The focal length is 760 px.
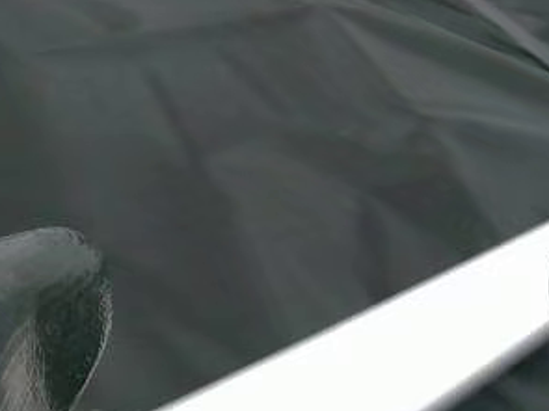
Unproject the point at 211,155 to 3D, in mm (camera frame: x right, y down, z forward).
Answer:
(-26, -21, 316)

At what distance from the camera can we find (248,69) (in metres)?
0.379

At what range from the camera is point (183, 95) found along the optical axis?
35.0 centimetres

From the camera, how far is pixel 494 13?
491mm

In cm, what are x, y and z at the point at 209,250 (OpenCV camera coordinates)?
(-2.3, 1.6, 26.7)

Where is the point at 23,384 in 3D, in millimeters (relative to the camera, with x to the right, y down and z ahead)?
(-24, 17, 72)

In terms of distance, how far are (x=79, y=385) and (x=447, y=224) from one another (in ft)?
0.751

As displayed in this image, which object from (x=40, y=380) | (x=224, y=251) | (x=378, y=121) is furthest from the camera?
(x=378, y=121)

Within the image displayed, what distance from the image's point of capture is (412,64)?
41.3cm

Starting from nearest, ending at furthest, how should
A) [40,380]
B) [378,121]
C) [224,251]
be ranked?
[40,380] → [224,251] → [378,121]

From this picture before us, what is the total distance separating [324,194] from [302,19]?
16.3 centimetres

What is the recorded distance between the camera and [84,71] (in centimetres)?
35.3

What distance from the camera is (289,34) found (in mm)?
417

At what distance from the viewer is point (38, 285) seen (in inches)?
3.10

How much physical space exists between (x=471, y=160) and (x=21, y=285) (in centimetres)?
29.0

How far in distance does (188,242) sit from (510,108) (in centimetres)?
20.3

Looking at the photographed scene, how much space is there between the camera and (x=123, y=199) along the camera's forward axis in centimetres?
28.2

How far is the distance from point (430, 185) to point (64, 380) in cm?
25.4

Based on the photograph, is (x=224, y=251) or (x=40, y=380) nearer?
(x=40, y=380)

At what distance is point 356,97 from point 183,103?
0.284 ft

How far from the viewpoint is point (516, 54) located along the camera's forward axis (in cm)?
44.5
